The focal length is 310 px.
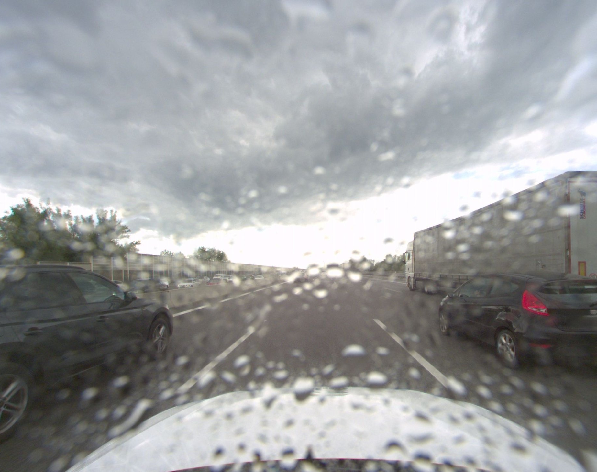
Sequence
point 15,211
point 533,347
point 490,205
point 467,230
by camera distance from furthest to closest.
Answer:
1. point 15,211
2. point 467,230
3. point 490,205
4. point 533,347

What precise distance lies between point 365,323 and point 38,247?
70.3 metres

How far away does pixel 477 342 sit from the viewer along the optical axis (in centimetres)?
535

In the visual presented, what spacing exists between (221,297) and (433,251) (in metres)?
13.2

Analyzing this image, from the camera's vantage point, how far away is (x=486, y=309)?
199 inches

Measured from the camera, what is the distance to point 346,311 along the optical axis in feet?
38.8

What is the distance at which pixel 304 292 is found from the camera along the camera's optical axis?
2299 centimetres

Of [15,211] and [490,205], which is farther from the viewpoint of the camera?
[15,211]

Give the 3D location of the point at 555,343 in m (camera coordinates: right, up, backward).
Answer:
(3.07, -1.26, -3.46)

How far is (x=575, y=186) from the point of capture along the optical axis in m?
7.56

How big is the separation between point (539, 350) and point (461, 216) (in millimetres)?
11407

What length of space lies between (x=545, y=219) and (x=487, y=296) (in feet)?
17.5

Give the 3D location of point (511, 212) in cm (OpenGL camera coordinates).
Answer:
(725, 78, -1036)

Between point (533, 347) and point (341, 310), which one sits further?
point (341, 310)

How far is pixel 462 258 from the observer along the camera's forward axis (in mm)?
13965

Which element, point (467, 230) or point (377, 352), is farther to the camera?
point (467, 230)

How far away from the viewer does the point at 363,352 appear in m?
5.64

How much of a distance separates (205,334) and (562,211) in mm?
9888

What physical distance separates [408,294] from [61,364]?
18530 millimetres

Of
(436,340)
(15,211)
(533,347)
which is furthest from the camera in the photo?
(15,211)

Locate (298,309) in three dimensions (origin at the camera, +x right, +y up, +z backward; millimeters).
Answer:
(16, -2926, -12321)

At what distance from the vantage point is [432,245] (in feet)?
59.1

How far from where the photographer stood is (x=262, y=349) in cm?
618
